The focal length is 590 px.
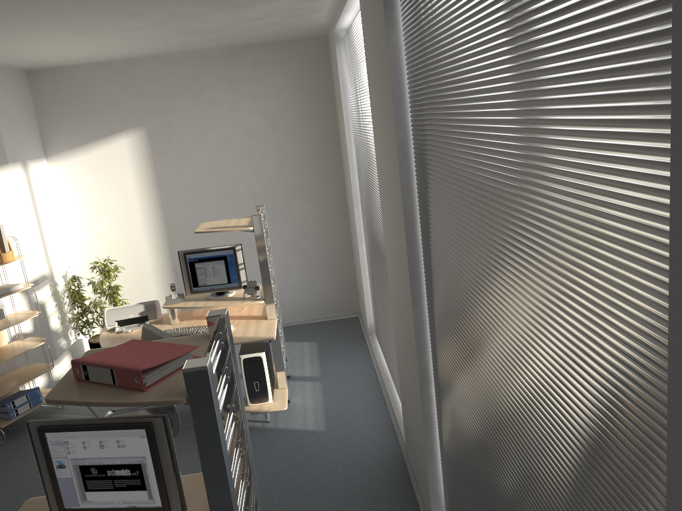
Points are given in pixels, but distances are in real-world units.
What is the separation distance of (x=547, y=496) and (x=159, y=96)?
5.50 metres

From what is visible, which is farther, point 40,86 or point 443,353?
point 40,86

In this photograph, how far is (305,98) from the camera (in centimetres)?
607

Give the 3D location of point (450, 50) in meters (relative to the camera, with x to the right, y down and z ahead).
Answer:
(0.34, -0.64, 1.84)

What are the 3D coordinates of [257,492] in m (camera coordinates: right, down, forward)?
(-0.33, 0.95, 2.36)

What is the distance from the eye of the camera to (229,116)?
6.05 metres

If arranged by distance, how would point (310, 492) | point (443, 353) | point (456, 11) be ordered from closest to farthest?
point (456, 11) < point (443, 353) < point (310, 492)

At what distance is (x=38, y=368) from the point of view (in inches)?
203

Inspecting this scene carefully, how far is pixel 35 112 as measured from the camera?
5.90 meters

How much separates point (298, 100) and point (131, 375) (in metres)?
4.69

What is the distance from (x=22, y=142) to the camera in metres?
5.55

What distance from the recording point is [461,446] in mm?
2474

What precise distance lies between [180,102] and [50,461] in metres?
4.56

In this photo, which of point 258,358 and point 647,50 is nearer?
point 647,50

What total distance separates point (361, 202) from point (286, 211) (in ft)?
3.83

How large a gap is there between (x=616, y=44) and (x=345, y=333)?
5.39 meters

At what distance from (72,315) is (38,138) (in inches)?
71.8

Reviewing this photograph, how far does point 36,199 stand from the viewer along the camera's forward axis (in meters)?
5.67

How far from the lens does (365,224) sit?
210 inches

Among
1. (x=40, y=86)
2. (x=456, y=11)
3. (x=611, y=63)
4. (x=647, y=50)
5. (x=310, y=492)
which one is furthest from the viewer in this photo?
(x=40, y=86)

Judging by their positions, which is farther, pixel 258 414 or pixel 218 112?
pixel 218 112

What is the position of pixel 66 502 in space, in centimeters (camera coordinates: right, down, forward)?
(-98, 88, 212)

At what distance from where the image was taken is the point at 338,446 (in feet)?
13.4
